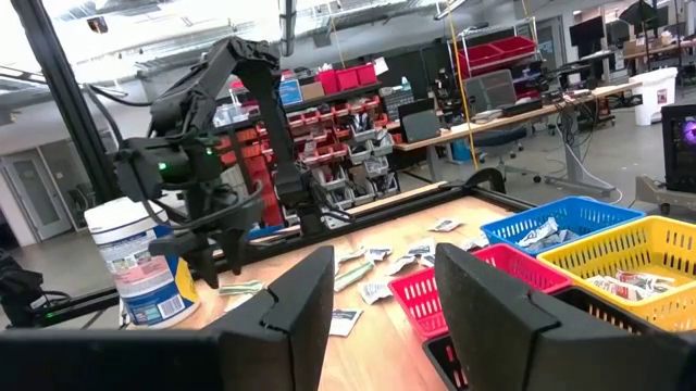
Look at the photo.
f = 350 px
**Do I correct left or right to get aligned with the yellow tray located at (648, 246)?**
right

**on the wrist cam picture how far up or down is the white packet located at (344, 316) from where the fingers aim**
0.253 metres down

**Horizontally speaking, is the white packet located at (344, 316) right of the tool tip?**
no

**I'd like the distance from the camera to the white packet located at (344, 316).**
0.464 metres

**how far in front of the tool tip is the yellow tray, along the approach**
0.251 metres

